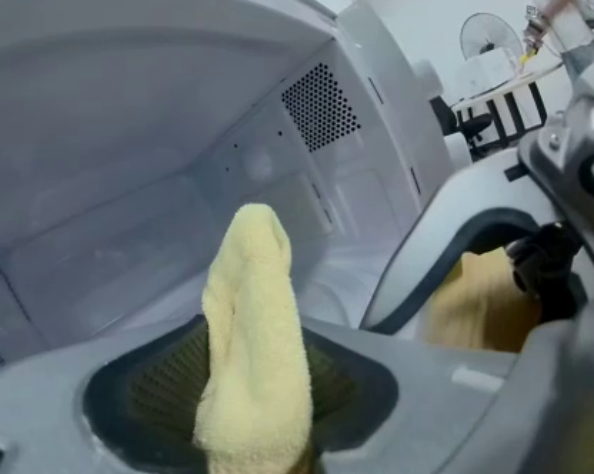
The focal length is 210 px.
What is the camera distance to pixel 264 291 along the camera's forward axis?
0.084 metres

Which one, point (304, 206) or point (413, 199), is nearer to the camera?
point (413, 199)

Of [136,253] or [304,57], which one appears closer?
[304,57]

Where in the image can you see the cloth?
[253,351]

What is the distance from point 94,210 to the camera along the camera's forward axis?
0.180m

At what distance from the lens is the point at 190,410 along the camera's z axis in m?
0.083

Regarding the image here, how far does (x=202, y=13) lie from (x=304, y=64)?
4.28 inches

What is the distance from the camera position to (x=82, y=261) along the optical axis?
0.172 meters

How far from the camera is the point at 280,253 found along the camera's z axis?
99 mm

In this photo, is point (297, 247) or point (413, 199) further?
point (297, 247)

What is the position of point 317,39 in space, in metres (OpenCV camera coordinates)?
(0.021, -0.126, 0.110)

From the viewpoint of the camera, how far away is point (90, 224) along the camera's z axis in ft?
0.586

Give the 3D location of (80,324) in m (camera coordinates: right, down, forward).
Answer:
(-0.243, 0.116, 0.166)

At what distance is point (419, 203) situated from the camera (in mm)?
160

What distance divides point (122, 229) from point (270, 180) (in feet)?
0.642

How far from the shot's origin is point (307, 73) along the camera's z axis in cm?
14.0

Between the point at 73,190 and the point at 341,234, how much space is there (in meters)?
0.265
